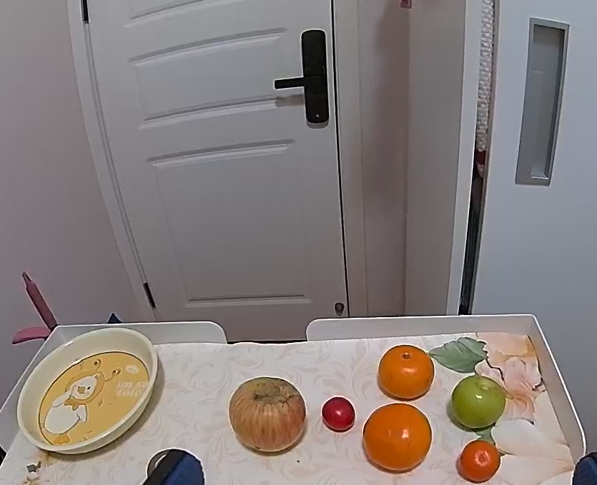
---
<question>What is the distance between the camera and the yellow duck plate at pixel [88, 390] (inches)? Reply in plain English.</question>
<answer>Maybe 19.3 inches.</answer>
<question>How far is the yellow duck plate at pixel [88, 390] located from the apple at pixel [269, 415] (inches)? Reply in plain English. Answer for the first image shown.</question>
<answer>Best guess: 11.0 inches.</answer>
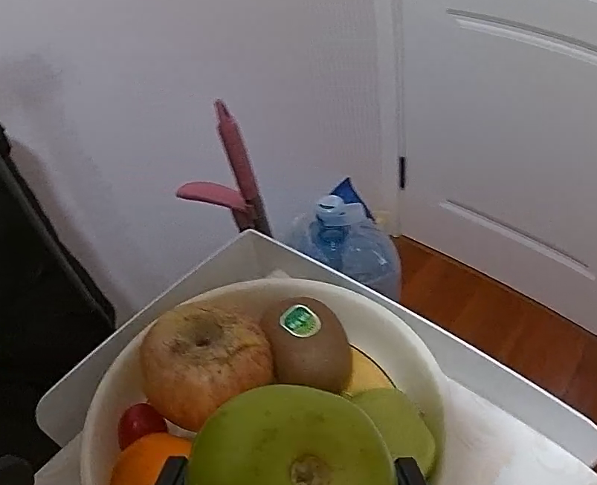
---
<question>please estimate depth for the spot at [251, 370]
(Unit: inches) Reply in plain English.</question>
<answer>About 8.4 inches from the camera.</answer>
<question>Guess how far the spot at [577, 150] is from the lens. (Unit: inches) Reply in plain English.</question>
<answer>It's about 35.4 inches away.</answer>
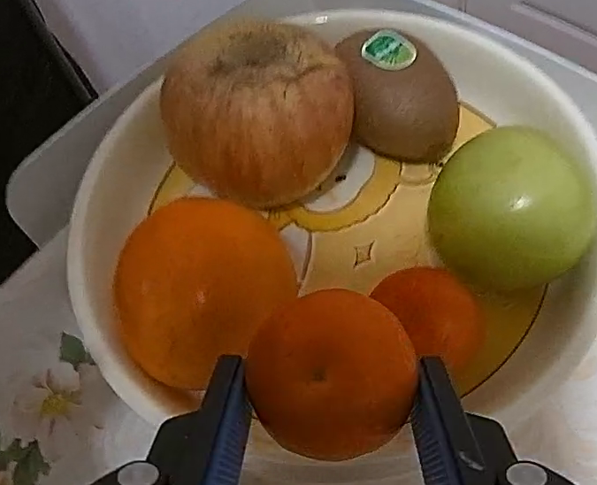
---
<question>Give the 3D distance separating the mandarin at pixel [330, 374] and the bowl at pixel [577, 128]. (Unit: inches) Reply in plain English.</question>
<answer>roughly 5.7 inches</answer>
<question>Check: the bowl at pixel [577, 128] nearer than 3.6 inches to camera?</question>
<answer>nope</answer>
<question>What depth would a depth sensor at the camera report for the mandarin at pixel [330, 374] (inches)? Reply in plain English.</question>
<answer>Approximately 4.1 inches.</answer>
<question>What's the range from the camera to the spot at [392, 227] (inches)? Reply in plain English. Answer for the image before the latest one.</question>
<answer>It's 58.0 inches away.</answer>
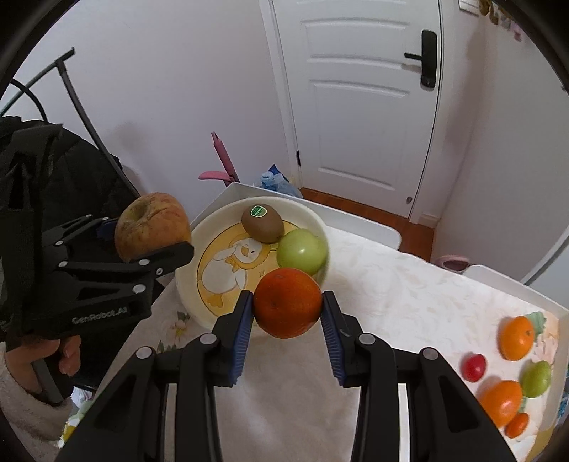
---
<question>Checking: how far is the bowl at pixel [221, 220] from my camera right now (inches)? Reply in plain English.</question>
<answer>The camera is 12.4 inches from the bowl at pixel [221, 220].</answer>
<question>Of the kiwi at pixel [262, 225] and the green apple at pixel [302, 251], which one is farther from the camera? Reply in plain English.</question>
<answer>That would be the kiwi.</answer>
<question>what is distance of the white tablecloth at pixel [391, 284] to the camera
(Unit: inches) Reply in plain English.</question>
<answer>Close to 9.4 inches.</answer>
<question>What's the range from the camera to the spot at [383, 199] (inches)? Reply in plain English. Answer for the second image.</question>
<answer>I'd say 55.6 inches.</answer>
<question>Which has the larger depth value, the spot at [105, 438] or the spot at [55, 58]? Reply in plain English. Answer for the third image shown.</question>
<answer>The spot at [55, 58] lies farther out.</answer>
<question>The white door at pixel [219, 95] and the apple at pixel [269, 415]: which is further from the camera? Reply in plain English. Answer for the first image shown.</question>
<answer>The white door is farther.</answer>
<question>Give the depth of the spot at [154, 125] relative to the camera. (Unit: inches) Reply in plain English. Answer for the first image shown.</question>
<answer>Looks like 52.0 inches.</answer>
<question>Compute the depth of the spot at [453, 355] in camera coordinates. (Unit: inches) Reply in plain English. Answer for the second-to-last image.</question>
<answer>5.8 inches, roughly.</answer>
